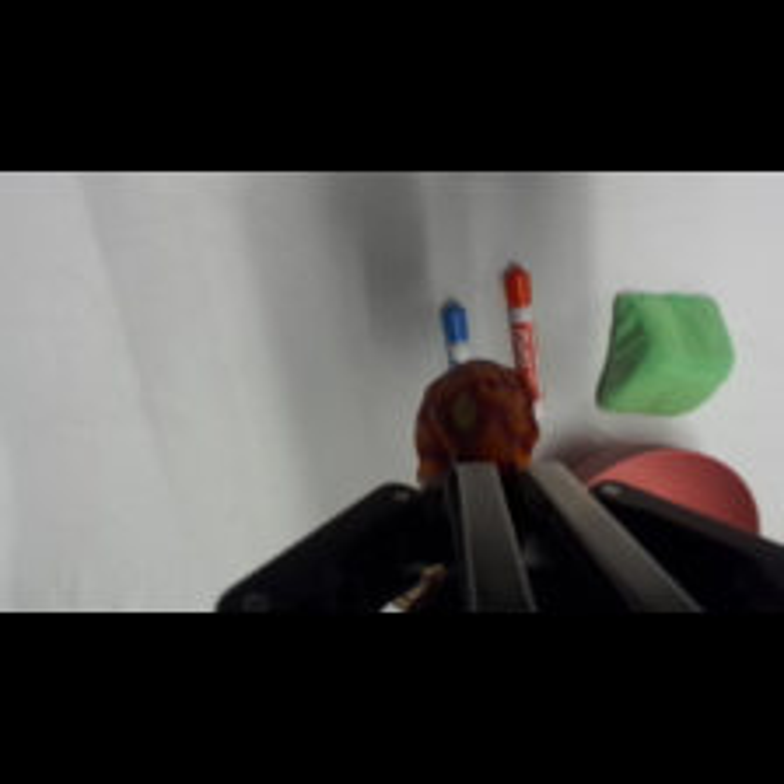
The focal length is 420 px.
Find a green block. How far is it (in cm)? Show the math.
Location: (663, 351)
Opposite edges: (662, 415), (669, 296)
Size in pixels = √((669 − 662)² + (415 − 296)²) = 119 px
Real size ≈ 9.5 cm
Depth = focal length × real size ÷ size in pixels = 420 × 9.5 ÷ 119 = 33.5 cm
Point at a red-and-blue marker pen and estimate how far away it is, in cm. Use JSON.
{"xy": [519, 337], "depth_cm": 33.4}
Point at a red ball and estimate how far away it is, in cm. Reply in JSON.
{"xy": [474, 421], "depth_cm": 13.5}
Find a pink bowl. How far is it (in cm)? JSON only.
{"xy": [673, 477], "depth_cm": 36.6}
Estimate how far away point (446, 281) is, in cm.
33.2
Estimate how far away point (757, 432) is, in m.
0.383
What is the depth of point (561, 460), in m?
0.375
